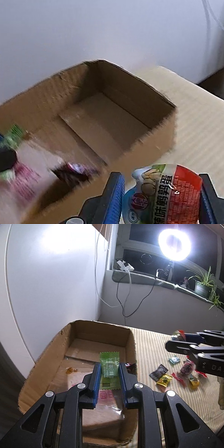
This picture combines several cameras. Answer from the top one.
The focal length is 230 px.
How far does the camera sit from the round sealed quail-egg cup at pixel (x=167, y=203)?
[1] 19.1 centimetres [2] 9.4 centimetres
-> [2] 9.4 centimetres
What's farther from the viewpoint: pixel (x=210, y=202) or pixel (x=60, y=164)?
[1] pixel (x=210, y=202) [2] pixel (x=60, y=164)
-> [2] pixel (x=60, y=164)
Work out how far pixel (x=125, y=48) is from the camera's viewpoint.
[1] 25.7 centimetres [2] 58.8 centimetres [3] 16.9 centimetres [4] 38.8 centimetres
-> [4] 38.8 centimetres
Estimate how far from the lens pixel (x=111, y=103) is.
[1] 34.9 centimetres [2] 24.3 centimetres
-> [1] 34.9 centimetres
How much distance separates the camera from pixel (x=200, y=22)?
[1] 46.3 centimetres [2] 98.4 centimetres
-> [1] 46.3 centimetres
